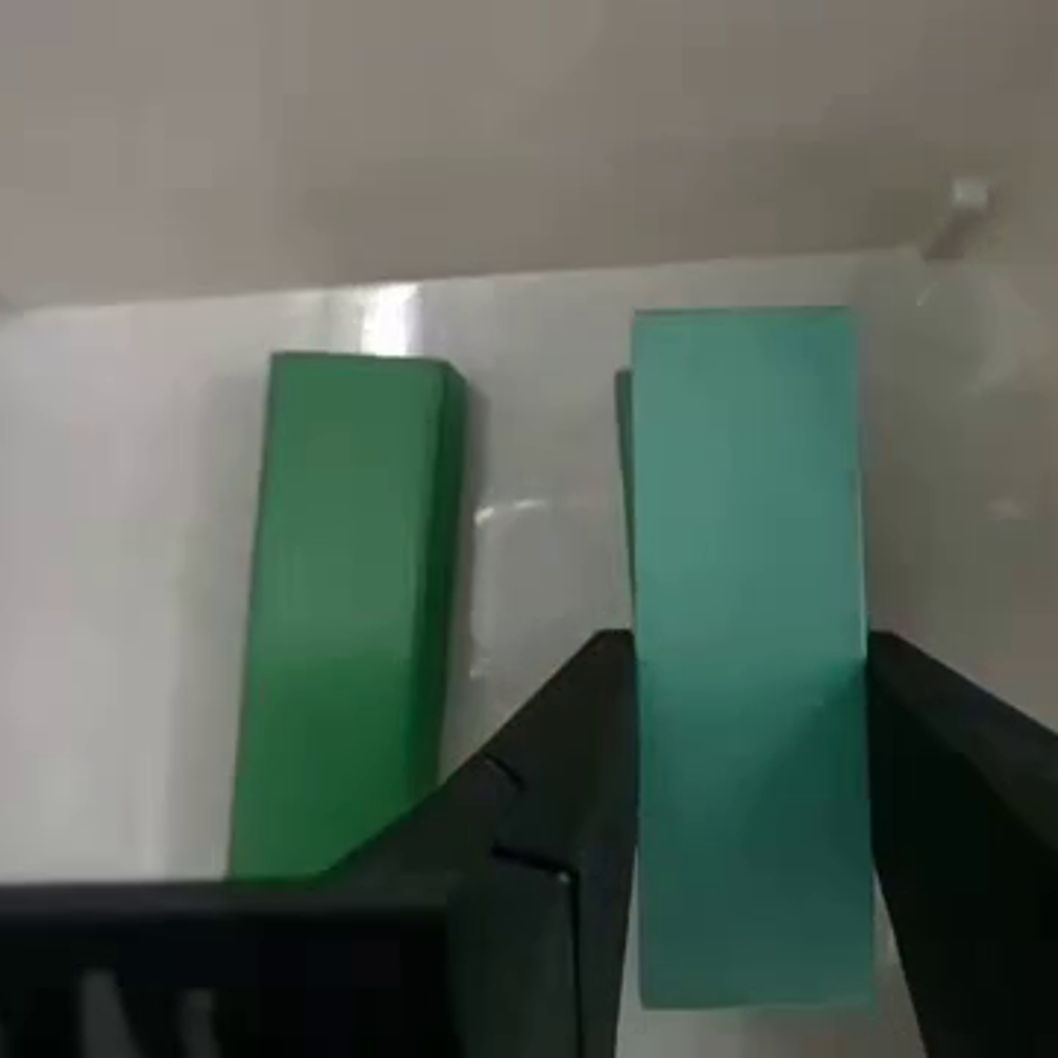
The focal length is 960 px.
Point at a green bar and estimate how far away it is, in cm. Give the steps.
Location: (365, 427)
Opposite edges: (252, 612), (448, 628)
Size in pixels = √((448 − 252)² + (628 − 612)²) = 197 px
Actual size ≈ 2.5 cm
Depth = focal length × actual size ÷ size in pixels = 960 × 2.5 ÷ 197 = 12.2 cm
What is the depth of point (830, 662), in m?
0.094
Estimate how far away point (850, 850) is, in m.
0.093
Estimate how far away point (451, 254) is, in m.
0.129
